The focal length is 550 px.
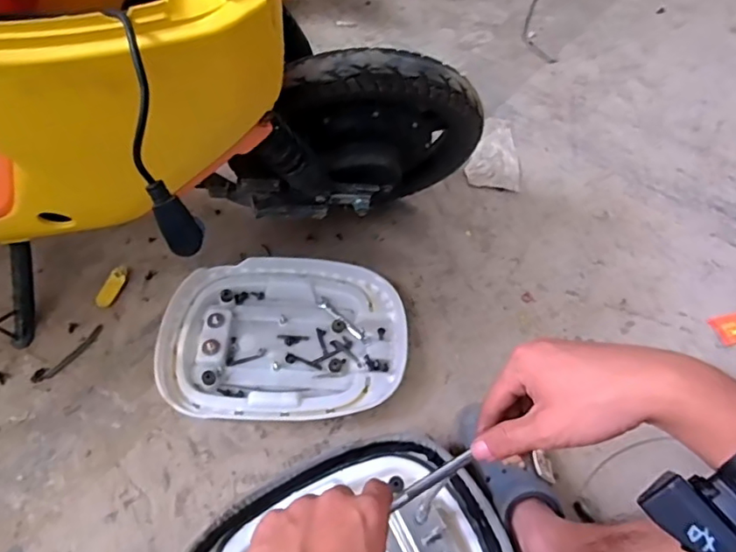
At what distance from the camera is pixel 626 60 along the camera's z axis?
1289 millimetres

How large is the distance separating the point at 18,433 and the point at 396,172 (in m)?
0.642

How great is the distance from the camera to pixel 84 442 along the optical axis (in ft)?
2.449

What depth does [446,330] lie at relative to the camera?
0.871m

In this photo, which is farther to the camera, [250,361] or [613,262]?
[613,262]

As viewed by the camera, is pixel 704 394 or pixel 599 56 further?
pixel 599 56

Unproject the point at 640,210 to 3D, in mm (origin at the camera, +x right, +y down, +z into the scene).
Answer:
(497, -120, 1023)

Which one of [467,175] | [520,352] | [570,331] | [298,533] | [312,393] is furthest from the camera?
[467,175]

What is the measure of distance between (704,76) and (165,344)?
4.233ft

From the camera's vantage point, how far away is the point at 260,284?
2.906 feet

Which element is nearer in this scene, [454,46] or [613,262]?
[613,262]

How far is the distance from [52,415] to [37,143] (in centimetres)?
42.4

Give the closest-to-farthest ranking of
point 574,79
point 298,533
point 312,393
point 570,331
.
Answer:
point 298,533 < point 312,393 < point 570,331 < point 574,79

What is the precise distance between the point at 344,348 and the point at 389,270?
16.6 centimetres

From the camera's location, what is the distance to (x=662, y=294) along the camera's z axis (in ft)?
3.034

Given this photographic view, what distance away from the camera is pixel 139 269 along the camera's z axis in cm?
91.0

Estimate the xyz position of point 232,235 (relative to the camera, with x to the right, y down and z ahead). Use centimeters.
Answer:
(-23.8, -7.0, 96.3)

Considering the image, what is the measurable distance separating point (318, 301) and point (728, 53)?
3.863 ft

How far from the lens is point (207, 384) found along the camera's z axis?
0.784 m

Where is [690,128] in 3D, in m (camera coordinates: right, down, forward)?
(0.663, -0.304, 1.156)

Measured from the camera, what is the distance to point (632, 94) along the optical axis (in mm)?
1216

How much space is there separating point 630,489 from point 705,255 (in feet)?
1.526

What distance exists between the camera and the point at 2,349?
0.820 m
